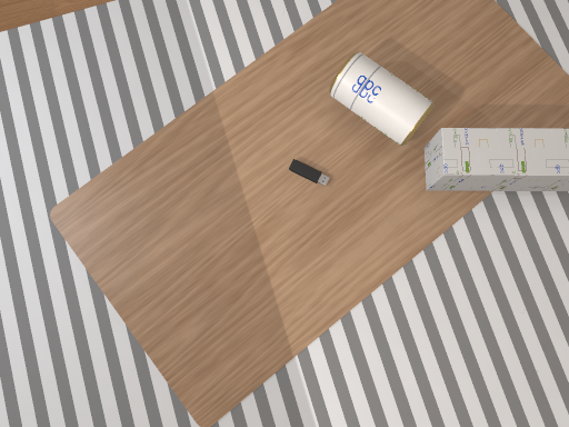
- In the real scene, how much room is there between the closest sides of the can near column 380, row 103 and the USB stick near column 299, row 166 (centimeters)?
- 9 cm
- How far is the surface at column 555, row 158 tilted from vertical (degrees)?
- 90 deg
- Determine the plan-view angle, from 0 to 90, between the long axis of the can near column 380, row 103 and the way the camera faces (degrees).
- 51 deg
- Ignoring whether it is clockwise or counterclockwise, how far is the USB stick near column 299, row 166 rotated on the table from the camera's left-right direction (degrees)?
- 27 deg
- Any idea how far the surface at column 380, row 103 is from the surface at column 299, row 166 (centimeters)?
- 13 cm
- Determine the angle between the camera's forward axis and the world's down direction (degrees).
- 11 deg
